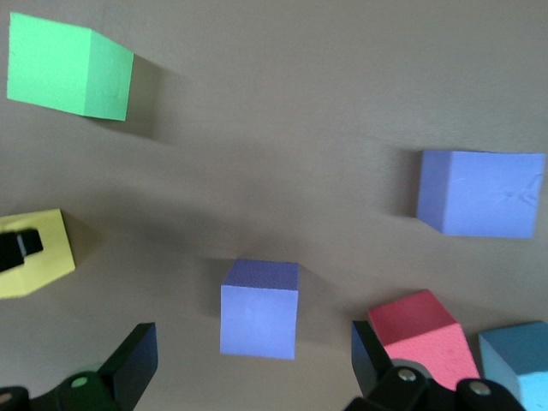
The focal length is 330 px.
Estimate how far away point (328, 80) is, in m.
0.276
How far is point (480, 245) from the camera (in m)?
0.292
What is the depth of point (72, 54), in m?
0.231
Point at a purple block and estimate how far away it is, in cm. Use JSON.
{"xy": [259, 306], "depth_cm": 25.3}
